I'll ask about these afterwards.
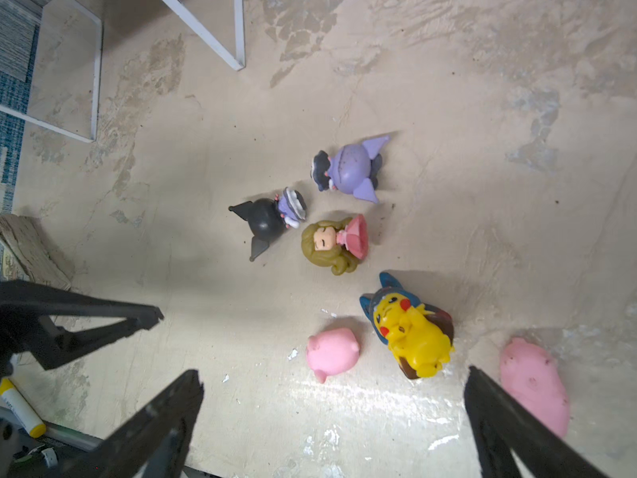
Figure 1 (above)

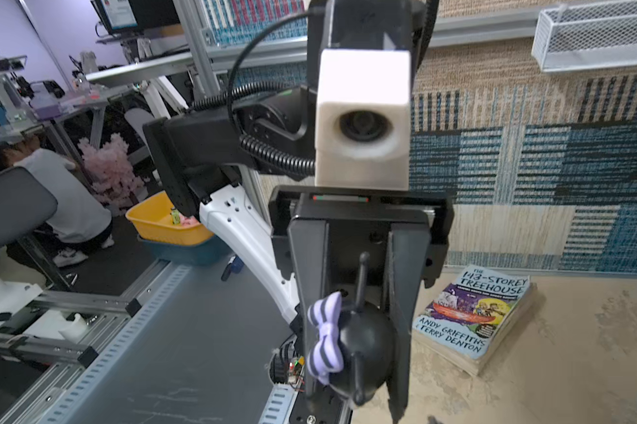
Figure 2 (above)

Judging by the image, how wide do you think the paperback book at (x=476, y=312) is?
12.9 centimetres
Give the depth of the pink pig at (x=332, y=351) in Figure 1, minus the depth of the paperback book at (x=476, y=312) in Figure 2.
-34.9 centimetres
